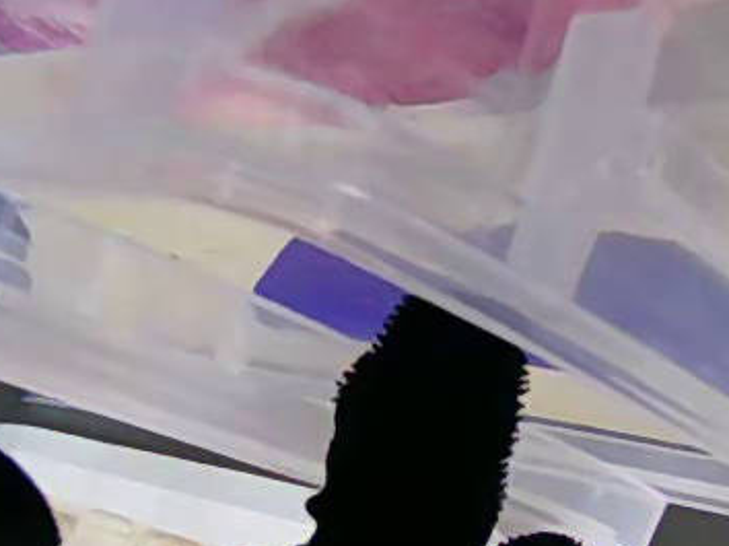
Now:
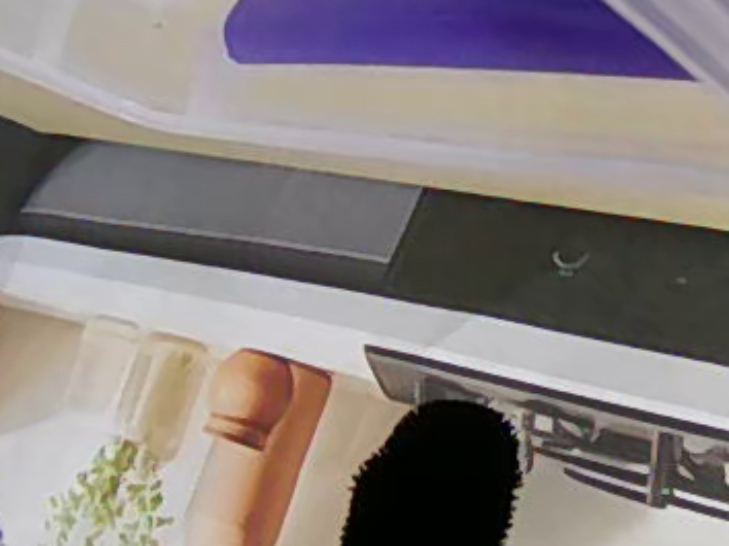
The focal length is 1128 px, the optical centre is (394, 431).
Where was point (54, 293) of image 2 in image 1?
[53, 485]
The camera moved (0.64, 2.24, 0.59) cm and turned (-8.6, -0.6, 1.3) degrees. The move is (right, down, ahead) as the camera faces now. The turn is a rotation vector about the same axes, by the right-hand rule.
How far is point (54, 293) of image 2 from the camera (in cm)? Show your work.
Same point in image 1: (53, 485)
Lens distortion: small
Corrected for the turn = (53, 485) rotated by (8.6, 0.6, -1.3) degrees = (64, 323)
Shift in y = 323 - 293 = 30 px
Pixels from centre = 323 - 431 = -108 px
Depth = (focal length × move down - pixels from centre × move ahead) / shift = (1128 × 2.24 - (-108) × 0.59) / 30 = (2526.72 - (-63.72)) / 30 = 2590.44 / 30 = 86.3 cm
